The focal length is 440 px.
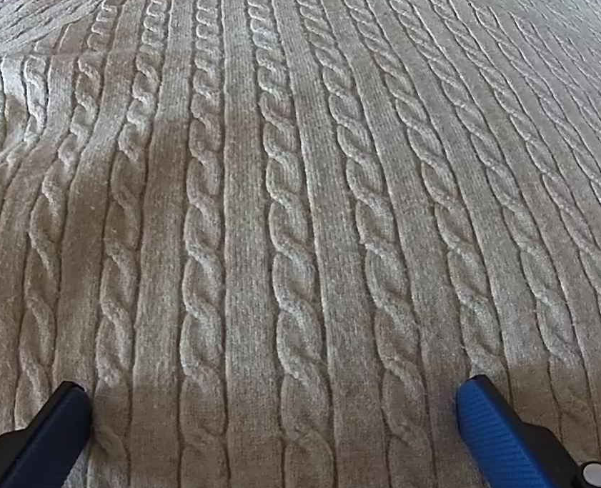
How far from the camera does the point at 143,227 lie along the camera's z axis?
5.14 inches

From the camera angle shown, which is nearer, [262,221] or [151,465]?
[151,465]

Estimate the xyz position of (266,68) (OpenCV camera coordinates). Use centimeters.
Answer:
(-1.4, -7.5, 17.6)

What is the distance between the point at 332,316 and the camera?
0.117 metres

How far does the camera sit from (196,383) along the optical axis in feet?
0.351

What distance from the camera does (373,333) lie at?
11.6 centimetres

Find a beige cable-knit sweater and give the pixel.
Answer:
[278,197]

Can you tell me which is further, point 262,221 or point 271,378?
point 262,221

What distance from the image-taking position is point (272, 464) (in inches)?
3.75

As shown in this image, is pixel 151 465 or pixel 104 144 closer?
pixel 151 465

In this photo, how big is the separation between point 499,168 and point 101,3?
9.44 inches

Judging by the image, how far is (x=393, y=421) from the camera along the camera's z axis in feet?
0.335

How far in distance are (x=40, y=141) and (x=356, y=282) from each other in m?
0.130

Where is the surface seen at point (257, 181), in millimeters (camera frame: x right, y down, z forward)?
(-14, -20, 140)

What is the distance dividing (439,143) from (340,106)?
40 mm

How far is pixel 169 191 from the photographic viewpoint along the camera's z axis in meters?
0.137

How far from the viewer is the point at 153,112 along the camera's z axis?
0.506 ft

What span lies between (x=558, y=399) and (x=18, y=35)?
0.325 meters
